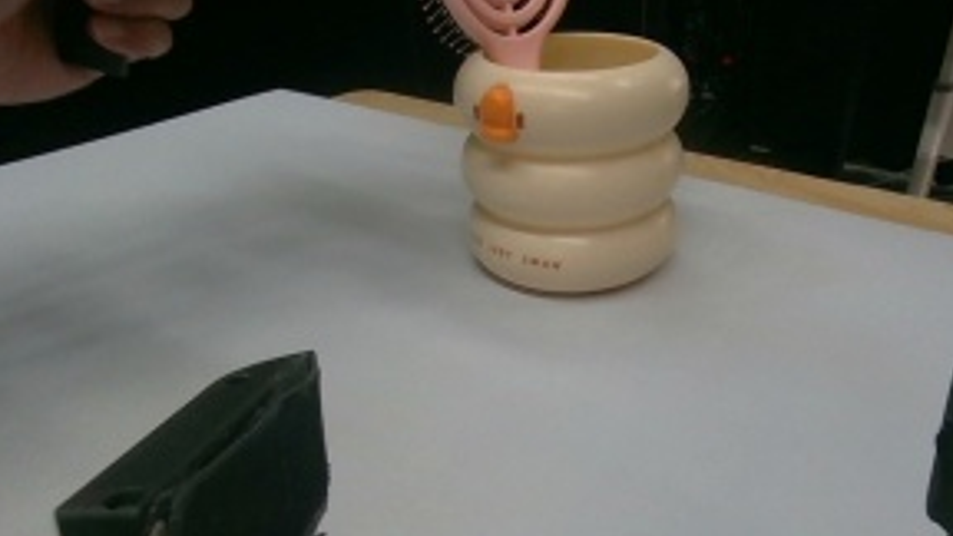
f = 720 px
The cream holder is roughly 95 mm across.
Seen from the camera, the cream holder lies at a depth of 291 mm.
